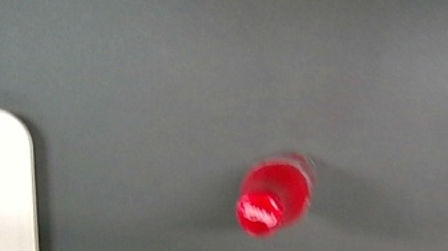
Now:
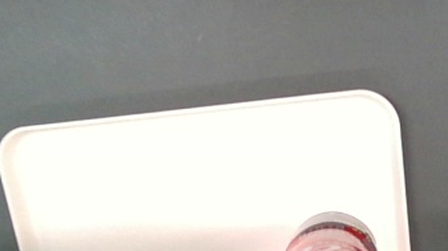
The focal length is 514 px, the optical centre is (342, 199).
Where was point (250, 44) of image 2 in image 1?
out of view
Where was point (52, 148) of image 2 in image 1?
out of view
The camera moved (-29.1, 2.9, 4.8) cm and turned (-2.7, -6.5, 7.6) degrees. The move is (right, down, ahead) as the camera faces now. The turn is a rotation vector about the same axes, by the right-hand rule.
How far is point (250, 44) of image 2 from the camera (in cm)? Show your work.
In image 1: out of view, so can't triangulate
Depth by eye ~ 46.0 cm
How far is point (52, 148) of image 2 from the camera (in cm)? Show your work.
In image 1: out of view, so can't triangulate
Depth by eye ~ 49.1 cm
